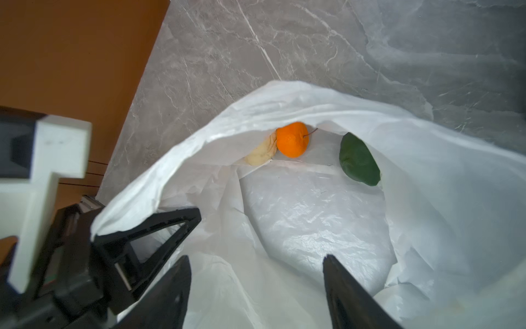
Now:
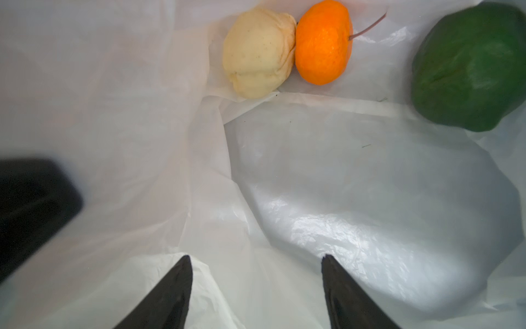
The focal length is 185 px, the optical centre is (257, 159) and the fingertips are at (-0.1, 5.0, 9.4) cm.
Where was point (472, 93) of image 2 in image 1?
[359, 168]
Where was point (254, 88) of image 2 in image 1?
[255, 162]
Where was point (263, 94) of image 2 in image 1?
[261, 163]
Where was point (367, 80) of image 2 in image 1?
[321, 153]
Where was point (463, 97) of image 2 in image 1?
[354, 170]
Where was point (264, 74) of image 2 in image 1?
[260, 155]
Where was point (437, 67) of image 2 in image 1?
[344, 154]
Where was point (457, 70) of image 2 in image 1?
[351, 157]
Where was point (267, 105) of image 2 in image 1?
[265, 167]
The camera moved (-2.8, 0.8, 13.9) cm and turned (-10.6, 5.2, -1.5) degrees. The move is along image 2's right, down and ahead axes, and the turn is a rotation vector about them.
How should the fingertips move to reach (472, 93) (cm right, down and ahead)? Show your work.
In image 1: (359, 168)
Lens distortion: small
Without the rotation = (359, 168) rotated by (10.6, -5.2, 1.5) degrees = (339, 136)
Parallax in x = 339 − 472 = -133 px
Pixels from centre = 339 − 257 = 82 px
Depth = (focal length × move right − pixels from centre × move ahead) ÷ parallax = (185 × (-2.8) − 82 × 13.9) ÷ (-133) = (-518 − 1139.8) ÷ (-133) = -1657.8 ÷ (-133) = 12.5 cm
Right of the camera ≈ 14.6 cm
Down from the camera ≈ -4.2 cm
From the fingertips = (right, down, depth) − fingertips = (14.6, -4.2, 12.5) − (-0.1, 5.0, 9.4) = (14.7, -9.2, 3.1) cm
Between the fingers? no
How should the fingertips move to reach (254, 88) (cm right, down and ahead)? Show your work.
In image 1: (255, 162)
Lens distortion: small, but non-square pixels can throw off triangulation
Estimated depth ≈ 18.3 cm
Right of the camera ≈ -0.2 cm
Down from the camera ≈ -6.5 cm
From the fingertips = (right, down, depth) − fingertips = (-0.2, -6.5, 18.3) − (-0.1, 5.0, 9.4) = (-0.1, -11.5, 8.9) cm
Between the fingers? no
